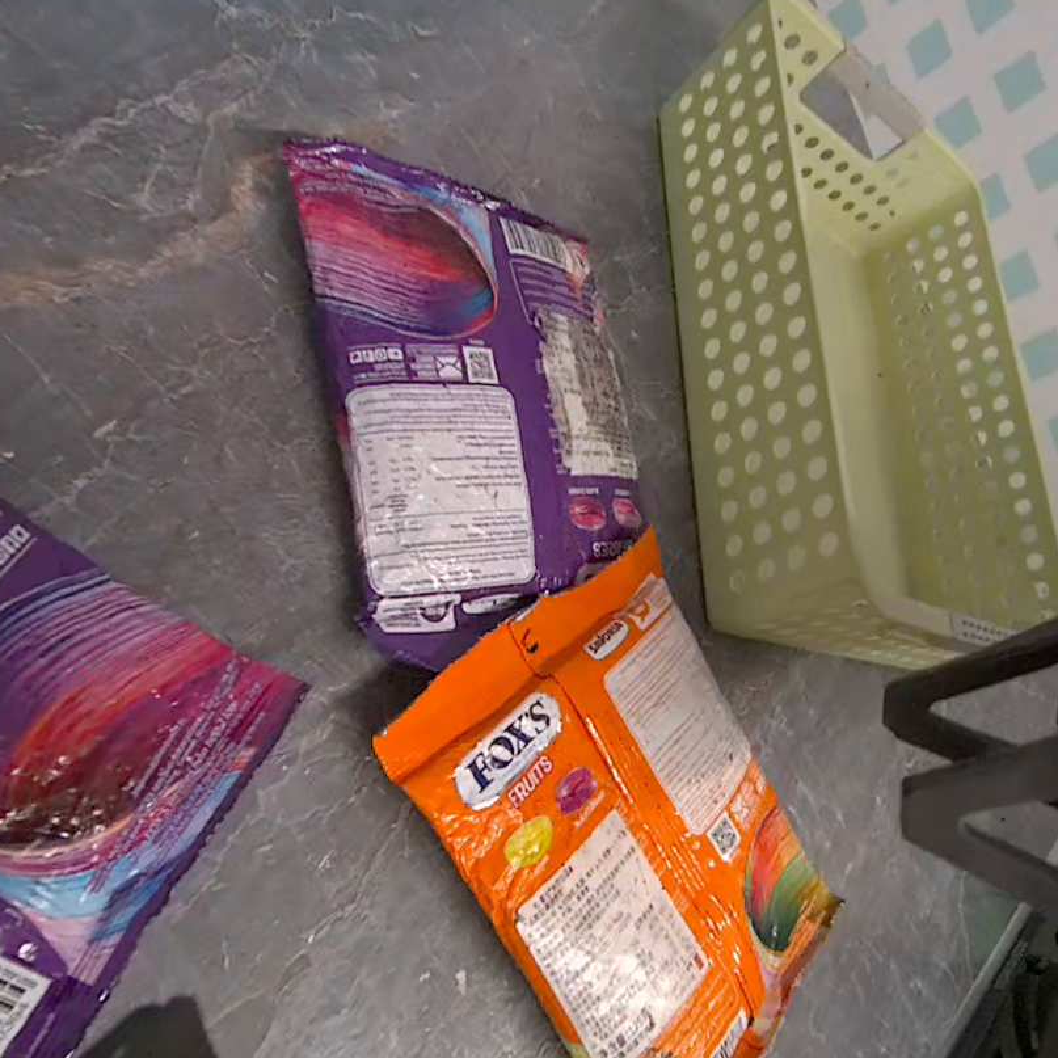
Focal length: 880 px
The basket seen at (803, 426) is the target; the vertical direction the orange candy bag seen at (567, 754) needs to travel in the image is up.
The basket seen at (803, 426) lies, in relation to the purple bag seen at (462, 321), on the right side of it in the image.
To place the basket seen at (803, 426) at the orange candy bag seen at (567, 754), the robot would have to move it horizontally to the left in the image.
